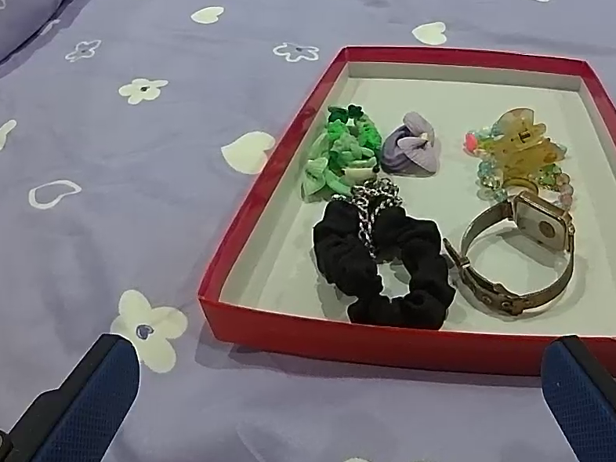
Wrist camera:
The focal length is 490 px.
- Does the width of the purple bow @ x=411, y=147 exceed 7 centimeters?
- no
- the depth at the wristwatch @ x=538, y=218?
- about 22.6 centimeters
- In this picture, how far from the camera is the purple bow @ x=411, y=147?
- about 29.4 centimeters
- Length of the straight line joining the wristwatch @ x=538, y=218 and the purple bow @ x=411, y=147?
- about 9.6 centimeters
